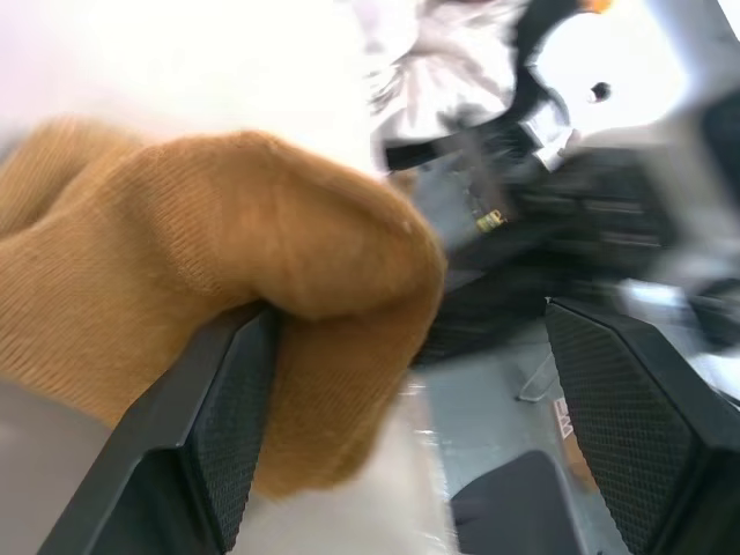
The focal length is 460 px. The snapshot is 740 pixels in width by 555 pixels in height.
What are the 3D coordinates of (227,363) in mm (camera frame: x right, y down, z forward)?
(-22, 13, 70)

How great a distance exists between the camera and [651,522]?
6.4 centimetres

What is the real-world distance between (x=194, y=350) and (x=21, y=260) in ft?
0.11

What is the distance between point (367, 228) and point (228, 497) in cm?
4.9

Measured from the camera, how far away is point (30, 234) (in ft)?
0.25

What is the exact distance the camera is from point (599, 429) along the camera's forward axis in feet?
0.25

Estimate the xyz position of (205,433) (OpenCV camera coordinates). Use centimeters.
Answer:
(-2.2, 2.0, 6.1)

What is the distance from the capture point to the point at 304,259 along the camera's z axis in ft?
0.27

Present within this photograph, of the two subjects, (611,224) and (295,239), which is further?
(611,224)

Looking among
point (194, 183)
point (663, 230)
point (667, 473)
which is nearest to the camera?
point (667, 473)

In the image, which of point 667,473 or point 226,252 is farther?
point 226,252

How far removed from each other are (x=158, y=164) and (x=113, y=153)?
1.17 inches

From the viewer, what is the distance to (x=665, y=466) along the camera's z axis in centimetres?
6.2

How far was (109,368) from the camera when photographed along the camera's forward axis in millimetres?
81

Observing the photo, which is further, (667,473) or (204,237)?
(204,237)

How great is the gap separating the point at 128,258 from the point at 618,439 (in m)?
0.09

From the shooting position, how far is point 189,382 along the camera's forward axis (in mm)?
66

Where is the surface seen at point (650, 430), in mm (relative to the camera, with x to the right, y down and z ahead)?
(40, 22, 65)

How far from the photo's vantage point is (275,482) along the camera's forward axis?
9.3cm

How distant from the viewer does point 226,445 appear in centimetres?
6.8

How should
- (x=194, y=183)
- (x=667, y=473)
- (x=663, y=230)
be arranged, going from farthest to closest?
(x=663, y=230) → (x=194, y=183) → (x=667, y=473)

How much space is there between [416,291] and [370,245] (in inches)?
0.52
